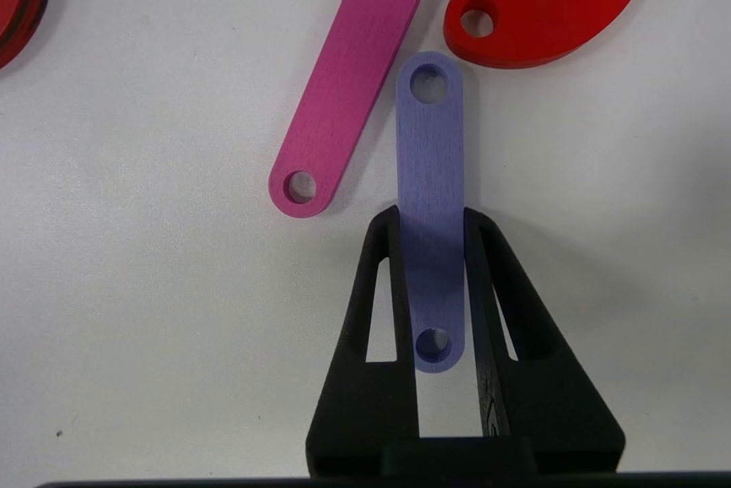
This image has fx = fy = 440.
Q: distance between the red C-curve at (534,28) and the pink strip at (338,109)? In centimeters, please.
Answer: approx. 5.6 centimeters
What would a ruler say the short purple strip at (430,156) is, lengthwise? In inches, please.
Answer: approx. 3.4 inches
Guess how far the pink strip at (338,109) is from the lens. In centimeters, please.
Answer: approx. 11.7 centimeters
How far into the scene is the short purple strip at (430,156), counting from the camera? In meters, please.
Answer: approx. 0.112 meters
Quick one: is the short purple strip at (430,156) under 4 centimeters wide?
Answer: yes
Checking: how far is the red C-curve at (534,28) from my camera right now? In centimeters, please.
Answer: approx. 11.4 centimeters
